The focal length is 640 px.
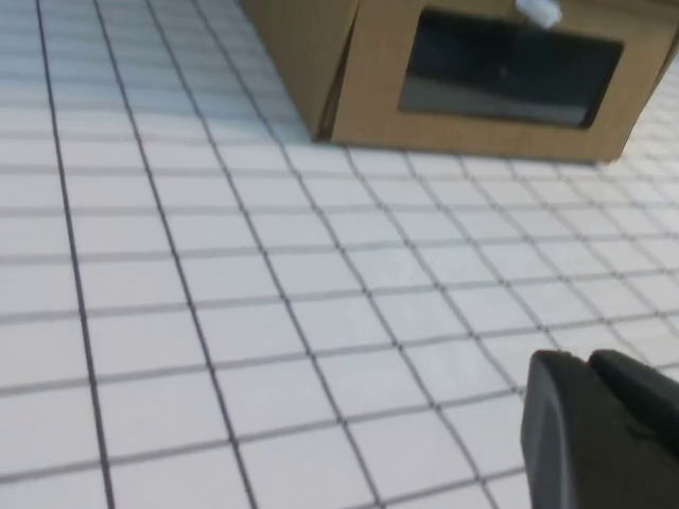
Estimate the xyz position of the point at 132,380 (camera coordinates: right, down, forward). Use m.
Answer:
(-0.084, 0.049, 0.269)

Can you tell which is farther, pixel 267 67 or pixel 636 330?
pixel 267 67

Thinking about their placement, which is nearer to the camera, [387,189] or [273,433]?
[273,433]

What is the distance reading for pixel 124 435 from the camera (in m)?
0.25

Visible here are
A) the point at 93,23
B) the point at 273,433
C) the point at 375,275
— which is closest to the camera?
the point at 273,433

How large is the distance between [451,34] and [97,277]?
28.4 cm

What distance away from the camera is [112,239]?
1.097 ft

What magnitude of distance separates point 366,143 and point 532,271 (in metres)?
0.16

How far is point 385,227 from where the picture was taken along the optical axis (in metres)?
0.41

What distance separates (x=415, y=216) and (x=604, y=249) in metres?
0.14

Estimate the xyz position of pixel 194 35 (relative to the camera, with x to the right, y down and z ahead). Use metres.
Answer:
(-0.120, -0.198, 0.562)

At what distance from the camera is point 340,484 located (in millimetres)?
256

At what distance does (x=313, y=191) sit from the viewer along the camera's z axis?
1.379 feet

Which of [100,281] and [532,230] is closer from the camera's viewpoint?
[100,281]

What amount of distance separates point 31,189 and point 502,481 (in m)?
0.28

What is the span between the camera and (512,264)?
0.41 meters

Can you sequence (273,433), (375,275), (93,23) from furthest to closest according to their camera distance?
1. (93,23)
2. (375,275)
3. (273,433)

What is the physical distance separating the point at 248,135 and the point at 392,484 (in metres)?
0.28

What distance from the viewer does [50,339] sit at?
0.900 ft

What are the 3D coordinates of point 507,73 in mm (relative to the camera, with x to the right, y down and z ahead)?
(128, -139, 475)

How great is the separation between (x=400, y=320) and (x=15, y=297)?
18.6cm

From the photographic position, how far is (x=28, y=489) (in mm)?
223

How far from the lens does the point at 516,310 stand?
0.38 meters
